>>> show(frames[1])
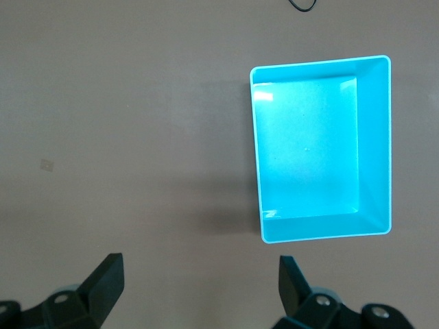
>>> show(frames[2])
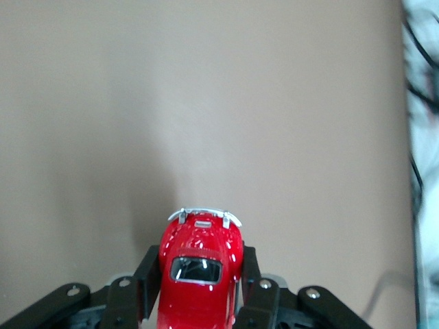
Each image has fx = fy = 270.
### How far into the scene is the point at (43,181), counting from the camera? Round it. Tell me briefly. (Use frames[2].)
Its depth is about 28 centimetres.

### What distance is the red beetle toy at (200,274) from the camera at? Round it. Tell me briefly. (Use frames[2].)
Looks like 12 centimetres.

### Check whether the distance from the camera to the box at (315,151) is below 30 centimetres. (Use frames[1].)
No.

